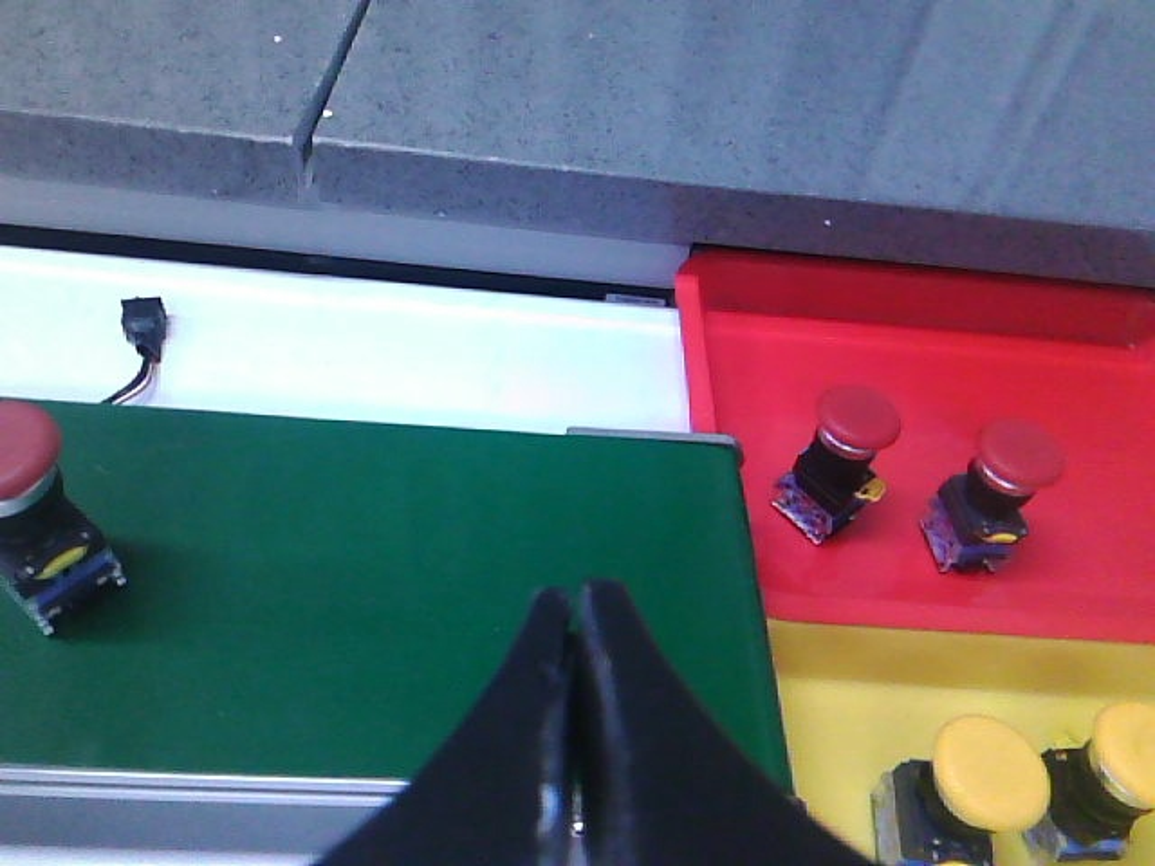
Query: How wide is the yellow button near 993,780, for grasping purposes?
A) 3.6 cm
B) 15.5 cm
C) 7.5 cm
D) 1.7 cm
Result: A)
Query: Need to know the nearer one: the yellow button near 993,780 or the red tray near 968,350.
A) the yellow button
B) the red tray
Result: A)
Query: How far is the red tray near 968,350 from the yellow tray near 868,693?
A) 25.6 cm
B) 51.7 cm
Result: A)
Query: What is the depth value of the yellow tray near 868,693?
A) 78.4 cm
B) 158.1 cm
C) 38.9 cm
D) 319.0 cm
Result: C)
